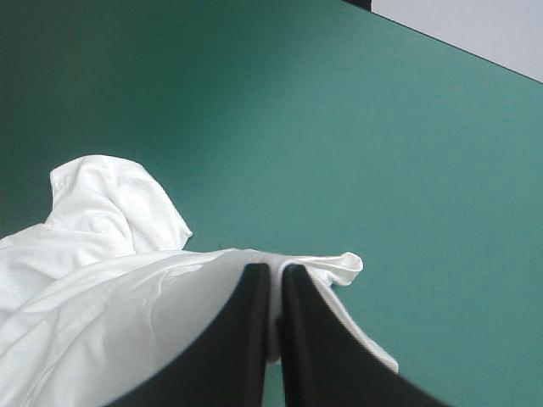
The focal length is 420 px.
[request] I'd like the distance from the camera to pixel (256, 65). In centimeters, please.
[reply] 51.3 centimeters.
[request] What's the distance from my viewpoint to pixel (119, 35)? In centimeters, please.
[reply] 50.8 centimeters, roughly.
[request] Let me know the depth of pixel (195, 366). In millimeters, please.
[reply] Somewhere near 70 millimeters.
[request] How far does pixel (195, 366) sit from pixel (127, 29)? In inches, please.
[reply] It comes to 20.4 inches.
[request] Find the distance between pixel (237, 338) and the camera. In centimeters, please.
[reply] Depth: 8.0 centimeters.
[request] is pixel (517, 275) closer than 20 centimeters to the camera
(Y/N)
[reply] N
